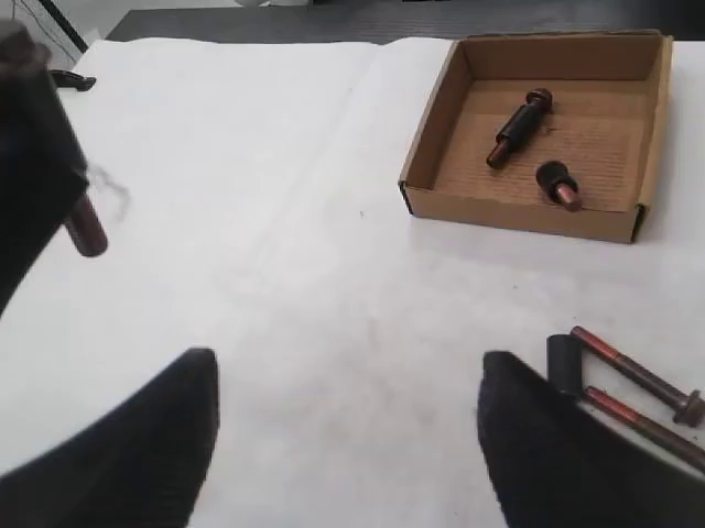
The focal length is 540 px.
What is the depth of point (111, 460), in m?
0.07
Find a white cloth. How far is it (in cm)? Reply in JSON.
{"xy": [268, 246], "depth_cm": 43.0}
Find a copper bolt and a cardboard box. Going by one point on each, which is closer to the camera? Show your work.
Copper bolt: pixel (689, 407), depth ~ 26.9 cm
Cardboard box: pixel (606, 79), depth ~ 42.0 cm
Depths: 26.9 < 42.0
Closer to the camera: copper bolt
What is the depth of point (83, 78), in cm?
65.8
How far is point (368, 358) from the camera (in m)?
0.35
